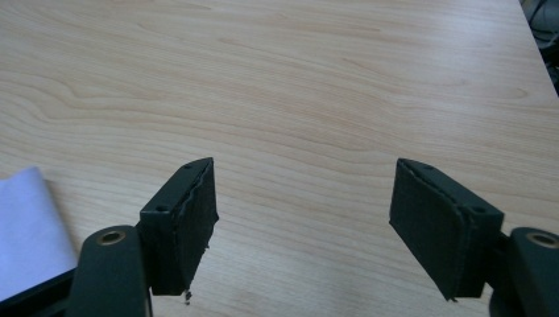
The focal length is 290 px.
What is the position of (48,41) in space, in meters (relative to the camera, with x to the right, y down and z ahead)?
(-0.218, -0.110, 0.268)

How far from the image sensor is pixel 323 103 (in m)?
0.209

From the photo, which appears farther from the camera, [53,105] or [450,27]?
[450,27]

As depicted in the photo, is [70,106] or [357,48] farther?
[357,48]

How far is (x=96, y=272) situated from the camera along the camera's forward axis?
0.056 meters

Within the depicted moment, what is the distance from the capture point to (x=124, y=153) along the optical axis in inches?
7.23

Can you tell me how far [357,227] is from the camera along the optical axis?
0.491 feet

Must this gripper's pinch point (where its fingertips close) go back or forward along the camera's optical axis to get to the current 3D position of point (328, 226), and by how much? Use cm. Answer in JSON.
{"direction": "forward", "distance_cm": 3.8}

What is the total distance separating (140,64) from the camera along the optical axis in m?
0.244

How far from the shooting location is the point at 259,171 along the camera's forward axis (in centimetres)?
17.3

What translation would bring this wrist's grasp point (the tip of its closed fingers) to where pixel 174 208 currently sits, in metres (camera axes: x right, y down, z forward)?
(-0.034, 0.005, -0.044)

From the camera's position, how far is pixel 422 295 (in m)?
0.129

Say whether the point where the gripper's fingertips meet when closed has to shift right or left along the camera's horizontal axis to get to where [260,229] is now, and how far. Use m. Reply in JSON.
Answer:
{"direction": "left", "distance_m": 0.019}

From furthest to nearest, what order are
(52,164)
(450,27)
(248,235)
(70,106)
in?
(450,27)
(70,106)
(52,164)
(248,235)

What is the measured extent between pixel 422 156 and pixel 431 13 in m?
0.194

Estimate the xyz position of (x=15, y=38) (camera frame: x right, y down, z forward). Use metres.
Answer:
(-0.252, -0.114, 0.273)

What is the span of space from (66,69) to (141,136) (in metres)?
0.118

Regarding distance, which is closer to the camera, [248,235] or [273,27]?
[248,235]

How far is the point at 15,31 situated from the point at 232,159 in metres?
0.282

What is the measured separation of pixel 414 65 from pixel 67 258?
266mm

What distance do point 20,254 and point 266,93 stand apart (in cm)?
17.0

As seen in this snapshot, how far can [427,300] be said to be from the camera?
128mm

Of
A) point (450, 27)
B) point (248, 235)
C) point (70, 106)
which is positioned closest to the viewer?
point (248, 235)

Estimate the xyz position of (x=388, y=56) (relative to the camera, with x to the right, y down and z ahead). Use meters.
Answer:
(0.093, -0.087, 0.244)

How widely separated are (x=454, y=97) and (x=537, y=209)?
9.3cm

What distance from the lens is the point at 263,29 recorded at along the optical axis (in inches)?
10.82

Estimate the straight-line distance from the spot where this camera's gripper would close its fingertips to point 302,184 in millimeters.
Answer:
56
